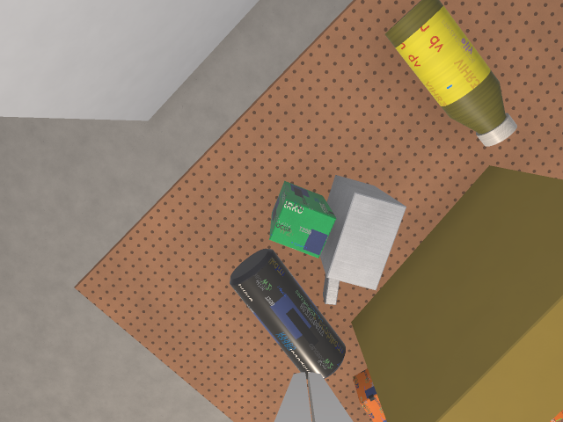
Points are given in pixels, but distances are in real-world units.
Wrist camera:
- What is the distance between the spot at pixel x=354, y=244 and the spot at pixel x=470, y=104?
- 15.7 centimeters.
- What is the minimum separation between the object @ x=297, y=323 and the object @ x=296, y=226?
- 3.0 centimeters.
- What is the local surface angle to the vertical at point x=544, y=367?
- 90°.
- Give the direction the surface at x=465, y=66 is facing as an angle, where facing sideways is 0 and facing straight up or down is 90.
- 87°.
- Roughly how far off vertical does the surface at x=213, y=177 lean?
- 90°.
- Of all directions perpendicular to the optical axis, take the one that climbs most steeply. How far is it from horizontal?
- 13°.
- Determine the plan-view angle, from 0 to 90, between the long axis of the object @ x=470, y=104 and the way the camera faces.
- 41°.
